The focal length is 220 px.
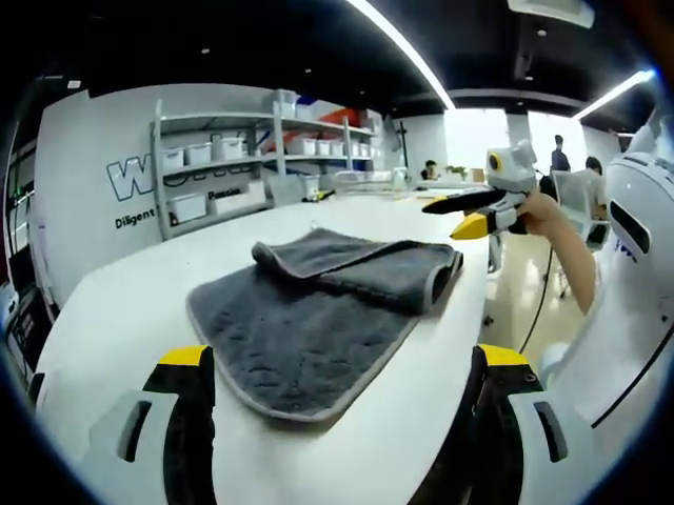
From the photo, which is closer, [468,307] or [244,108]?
[468,307]

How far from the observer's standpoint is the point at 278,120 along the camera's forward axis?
2.334 meters

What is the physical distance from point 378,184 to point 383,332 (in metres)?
1.152

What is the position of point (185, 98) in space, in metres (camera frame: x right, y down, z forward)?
(-1.975, -1.948, 1.793)

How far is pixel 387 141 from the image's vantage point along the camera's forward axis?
489.1 centimetres

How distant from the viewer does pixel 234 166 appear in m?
2.614

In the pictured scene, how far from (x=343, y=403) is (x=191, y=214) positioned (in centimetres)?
249.6

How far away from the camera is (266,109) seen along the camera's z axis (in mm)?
2507

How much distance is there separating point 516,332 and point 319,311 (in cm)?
158.5

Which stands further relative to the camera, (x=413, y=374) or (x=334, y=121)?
(x=334, y=121)

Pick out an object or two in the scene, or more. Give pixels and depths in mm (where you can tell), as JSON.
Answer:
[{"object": "white table", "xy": [126, 305]}, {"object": "grey towel", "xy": [326, 305], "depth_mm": 251}]

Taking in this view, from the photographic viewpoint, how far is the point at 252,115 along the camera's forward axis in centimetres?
208.7

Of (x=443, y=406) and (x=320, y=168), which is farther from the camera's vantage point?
(x=320, y=168)

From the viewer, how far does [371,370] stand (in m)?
0.159

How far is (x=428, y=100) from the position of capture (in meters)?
4.523

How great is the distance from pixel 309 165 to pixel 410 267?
3.841 meters

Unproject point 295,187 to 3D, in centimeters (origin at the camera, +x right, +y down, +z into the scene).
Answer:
(-54.5, -75.7, 253.2)

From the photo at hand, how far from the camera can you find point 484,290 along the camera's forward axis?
252 mm
